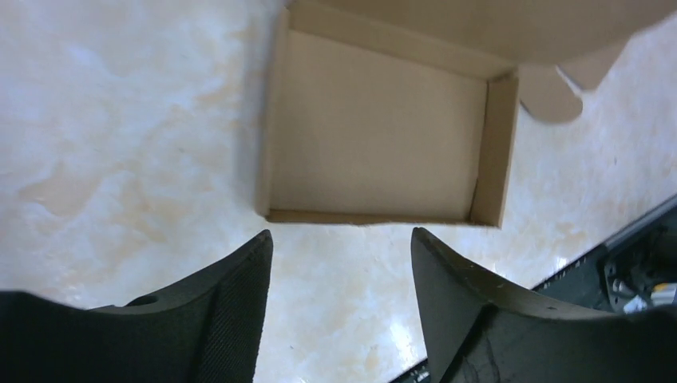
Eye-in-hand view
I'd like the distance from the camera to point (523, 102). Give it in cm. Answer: ~32.5 centimeters
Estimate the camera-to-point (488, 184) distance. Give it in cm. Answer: ~30.7 centimeters
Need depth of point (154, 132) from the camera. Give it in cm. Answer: ~21.5 centimeters
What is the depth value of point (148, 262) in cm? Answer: ~22.1 centimeters
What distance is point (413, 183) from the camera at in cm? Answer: ~29.2 centimeters
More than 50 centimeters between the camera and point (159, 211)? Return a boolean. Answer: false
